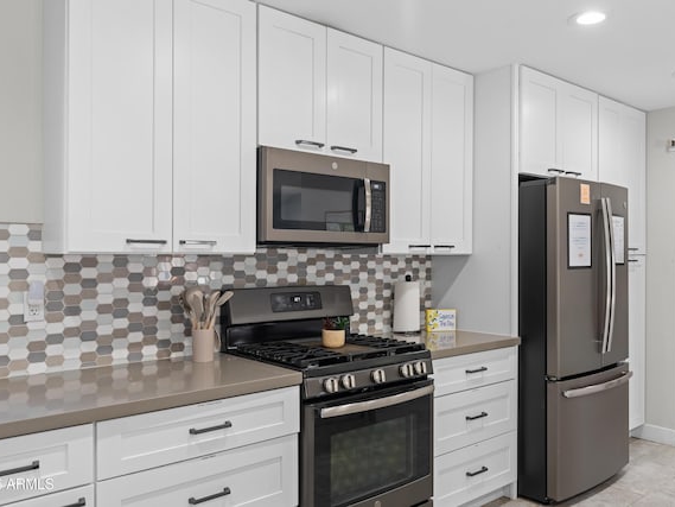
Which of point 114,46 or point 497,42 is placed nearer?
point 114,46

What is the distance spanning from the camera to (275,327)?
2887mm

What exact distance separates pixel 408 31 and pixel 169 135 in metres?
1.30

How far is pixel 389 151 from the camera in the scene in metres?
3.04

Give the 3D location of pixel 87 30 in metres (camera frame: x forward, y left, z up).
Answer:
(2.06, 0.86, 0.77)

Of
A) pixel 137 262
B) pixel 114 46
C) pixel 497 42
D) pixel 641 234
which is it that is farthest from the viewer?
pixel 641 234

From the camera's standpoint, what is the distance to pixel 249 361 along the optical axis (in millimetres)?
2478

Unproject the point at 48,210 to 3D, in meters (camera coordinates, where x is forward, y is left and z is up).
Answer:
(2.19, 1.05, 0.16)

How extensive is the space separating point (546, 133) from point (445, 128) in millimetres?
648

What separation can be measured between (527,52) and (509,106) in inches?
11.8

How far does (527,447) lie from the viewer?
10.8 ft

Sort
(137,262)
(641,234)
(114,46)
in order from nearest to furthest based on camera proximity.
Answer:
(114,46), (137,262), (641,234)

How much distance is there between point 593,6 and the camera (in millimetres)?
2546

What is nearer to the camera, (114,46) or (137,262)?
(114,46)

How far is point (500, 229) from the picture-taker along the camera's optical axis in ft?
11.0

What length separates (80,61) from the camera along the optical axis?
2.05 metres

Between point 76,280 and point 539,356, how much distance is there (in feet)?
7.75

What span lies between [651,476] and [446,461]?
166 cm

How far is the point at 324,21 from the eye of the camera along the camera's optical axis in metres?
2.74

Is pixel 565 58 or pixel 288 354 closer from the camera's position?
pixel 288 354

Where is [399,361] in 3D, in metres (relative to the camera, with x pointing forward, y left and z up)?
(2.56, -0.27, -0.47)

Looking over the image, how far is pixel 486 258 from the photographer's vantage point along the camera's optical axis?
3.43 metres

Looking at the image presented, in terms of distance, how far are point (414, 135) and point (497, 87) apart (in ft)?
2.10
